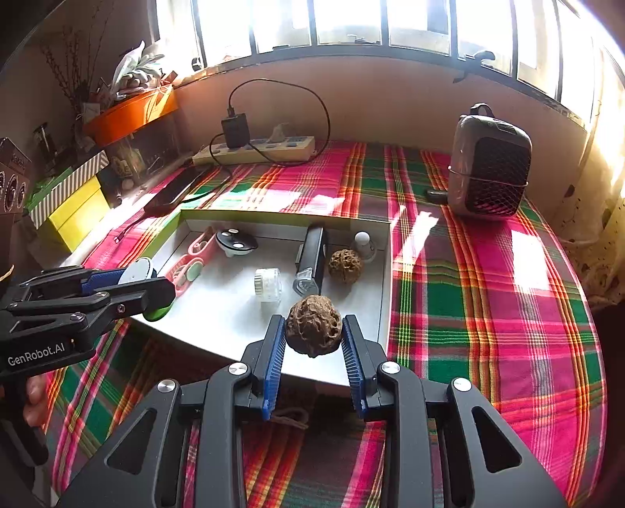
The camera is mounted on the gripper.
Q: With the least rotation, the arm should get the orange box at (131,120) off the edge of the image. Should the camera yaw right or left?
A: Right
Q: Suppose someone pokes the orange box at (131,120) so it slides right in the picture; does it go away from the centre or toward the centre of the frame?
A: Toward the centre
